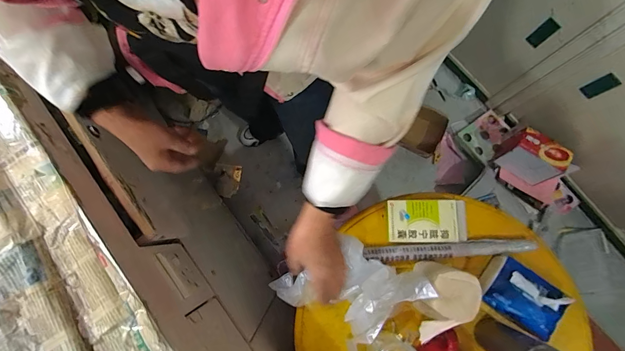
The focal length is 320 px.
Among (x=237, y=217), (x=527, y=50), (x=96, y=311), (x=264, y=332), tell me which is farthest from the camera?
(x=237, y=217)

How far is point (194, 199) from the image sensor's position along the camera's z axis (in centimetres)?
126.4

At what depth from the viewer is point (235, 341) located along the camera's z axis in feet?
1.84

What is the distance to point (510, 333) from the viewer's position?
0.60m

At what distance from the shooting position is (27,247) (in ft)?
1.28

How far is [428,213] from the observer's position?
0.68 m

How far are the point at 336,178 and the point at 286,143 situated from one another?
3.207 feet

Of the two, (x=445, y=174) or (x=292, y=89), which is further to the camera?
(x=445, y=174)

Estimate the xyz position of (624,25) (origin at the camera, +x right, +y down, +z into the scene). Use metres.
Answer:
(0.738, -0.355, 0.789)

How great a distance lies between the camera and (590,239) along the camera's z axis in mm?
1292

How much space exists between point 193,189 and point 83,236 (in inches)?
34.98

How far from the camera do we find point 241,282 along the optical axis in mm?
1145

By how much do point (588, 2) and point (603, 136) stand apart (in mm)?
502

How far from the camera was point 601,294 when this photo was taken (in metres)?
1.35

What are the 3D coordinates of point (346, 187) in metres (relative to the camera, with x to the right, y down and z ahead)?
(0.041, 0.015, 0.393)

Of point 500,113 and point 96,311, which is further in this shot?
point 500,113

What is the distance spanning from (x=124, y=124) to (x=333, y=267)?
1.107 ft

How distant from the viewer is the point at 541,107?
1191mm

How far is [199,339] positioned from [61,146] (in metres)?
0.37

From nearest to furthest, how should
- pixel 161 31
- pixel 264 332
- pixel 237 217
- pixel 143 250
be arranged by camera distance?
pixel 161 31
pixel 143 250
pixel 264 332
pixel 237 217

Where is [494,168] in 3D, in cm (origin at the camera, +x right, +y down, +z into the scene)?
(70.6, -2.5, 126.7)

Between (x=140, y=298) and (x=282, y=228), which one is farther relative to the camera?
(x=282, y=228)

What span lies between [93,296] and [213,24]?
1.222 ft
